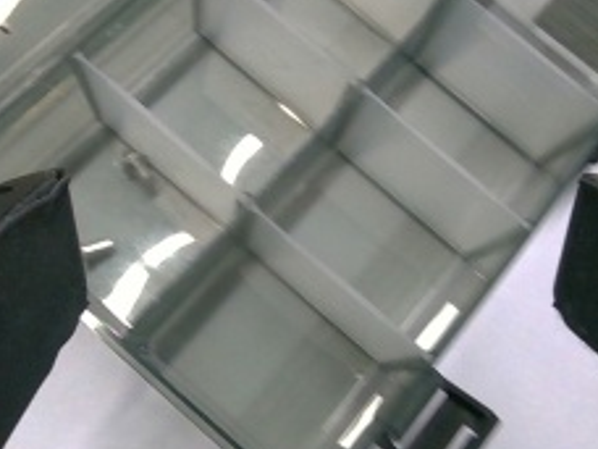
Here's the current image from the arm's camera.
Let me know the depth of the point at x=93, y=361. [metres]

0.174 metres.

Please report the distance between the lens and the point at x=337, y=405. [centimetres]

18.1 centimetres.

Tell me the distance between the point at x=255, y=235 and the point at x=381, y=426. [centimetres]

6.4 centimetres.

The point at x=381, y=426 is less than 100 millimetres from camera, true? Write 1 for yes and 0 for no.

0

